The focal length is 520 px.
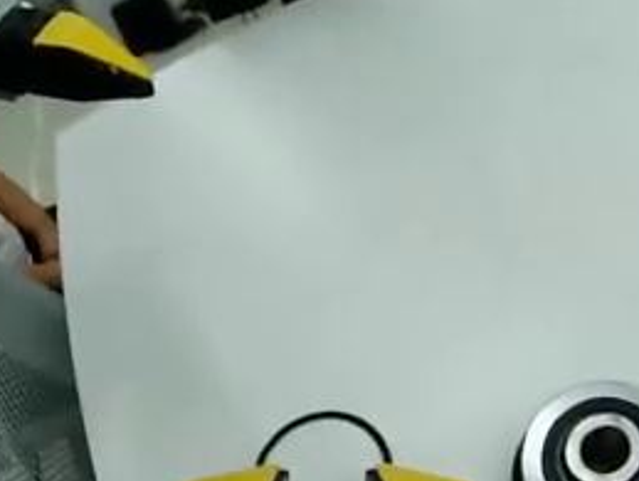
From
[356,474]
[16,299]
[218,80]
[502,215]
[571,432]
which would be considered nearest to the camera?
[571,432]

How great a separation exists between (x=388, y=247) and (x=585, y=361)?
91 mm

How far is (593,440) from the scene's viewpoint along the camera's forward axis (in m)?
0.11

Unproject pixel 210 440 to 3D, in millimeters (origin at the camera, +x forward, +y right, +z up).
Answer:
(166, -37, -68)

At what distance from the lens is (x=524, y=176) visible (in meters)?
0.21

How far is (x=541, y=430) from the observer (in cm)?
11.5

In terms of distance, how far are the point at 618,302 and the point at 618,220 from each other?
40mm

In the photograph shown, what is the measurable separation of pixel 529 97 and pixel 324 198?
123 millimetres

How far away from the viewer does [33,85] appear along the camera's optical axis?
0.536ft

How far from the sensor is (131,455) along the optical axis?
6.71 inches

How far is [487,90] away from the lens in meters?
0.27

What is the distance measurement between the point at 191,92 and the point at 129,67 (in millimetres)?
275

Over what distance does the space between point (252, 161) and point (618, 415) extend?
0.769 ft

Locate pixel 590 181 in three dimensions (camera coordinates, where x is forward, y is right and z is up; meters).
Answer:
(0.196, 0.113, 0.023)

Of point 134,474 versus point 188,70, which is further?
point 188,70

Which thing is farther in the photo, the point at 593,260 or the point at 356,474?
the point at 593,260

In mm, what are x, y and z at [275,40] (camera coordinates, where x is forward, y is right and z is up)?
(449, -41, 181)

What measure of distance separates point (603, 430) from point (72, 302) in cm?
24.4

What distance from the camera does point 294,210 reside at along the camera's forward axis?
24.6cm

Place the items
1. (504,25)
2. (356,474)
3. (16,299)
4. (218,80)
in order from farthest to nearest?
(218,80) > (504,25) > (16,299) > (356,474)

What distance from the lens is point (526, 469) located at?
109mm

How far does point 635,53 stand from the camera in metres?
0.26

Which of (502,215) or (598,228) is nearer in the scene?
(598,228)
